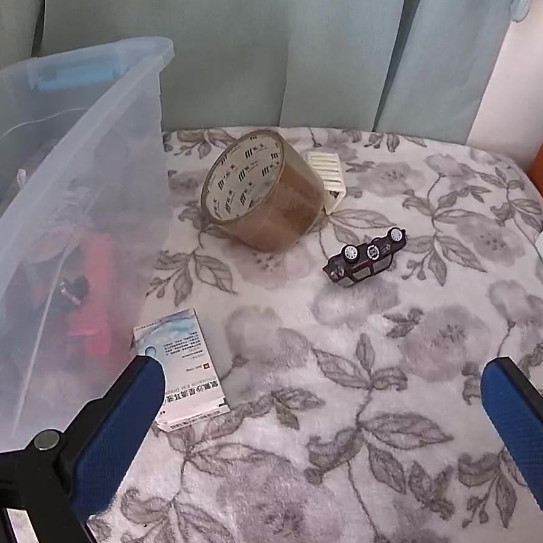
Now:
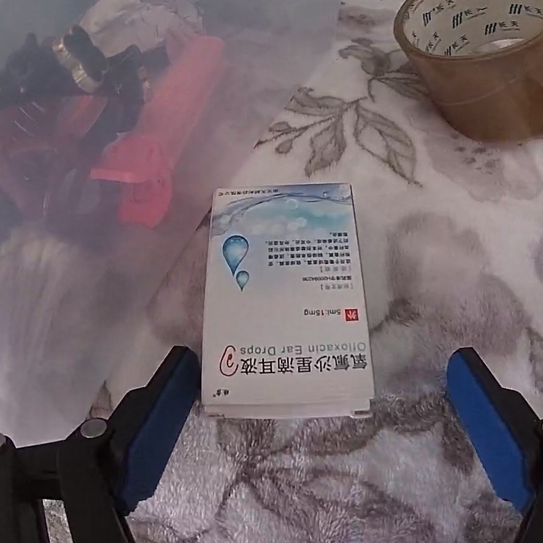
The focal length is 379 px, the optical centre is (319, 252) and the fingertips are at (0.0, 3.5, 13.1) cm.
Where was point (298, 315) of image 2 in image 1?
[185, 372]
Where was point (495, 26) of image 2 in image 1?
[258, 180]
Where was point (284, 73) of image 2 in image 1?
[149, 243]
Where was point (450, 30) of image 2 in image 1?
[238, 186]
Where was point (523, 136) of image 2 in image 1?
[295, 238]
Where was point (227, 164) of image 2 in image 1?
[133, 310]
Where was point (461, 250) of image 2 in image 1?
[265, 320]
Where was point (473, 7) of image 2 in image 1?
[248, 165]
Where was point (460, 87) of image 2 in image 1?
[243, 231]
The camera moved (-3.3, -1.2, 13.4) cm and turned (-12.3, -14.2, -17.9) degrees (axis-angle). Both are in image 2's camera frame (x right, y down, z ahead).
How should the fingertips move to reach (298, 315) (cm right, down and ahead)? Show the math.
Match in image 1: (185, 372)
Lens distortion: too large to triangulate
Depth ≈ 10.2 cm
Right of the camera = (x − centre x) × depth ÷ focal length = (298 − 319) × 10.2 ÷ 379 = -0.6 cm
Down from the camera = (y − centre y) × depth ÷ focal length = (315 − 252) × 10.2 ÷ 379 = 1.7 cm
Offset = (right, down, depth) − fingertips = (-0.6, 1.7, 10.2) − (0.0, 3.5, 13.1) = (-0.6, -1.8, -2.9) cm
Between the fingers? no
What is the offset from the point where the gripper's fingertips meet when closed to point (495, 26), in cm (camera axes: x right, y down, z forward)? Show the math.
Match in image 1: (258, 180)
Lens distortion: too large to triangulate
Depth ≈ 17.1 cm
Right of the camera ≈ 10.1 cm
Down from the camera ≈ -12.9 cm
Offset = (right, down, depth) − fingertips = (10.1, -12.9, 17.1) − (0.0, 3.5, 13.1) = (10.1, -16.4, 4.0) cm
Between the fingers? no
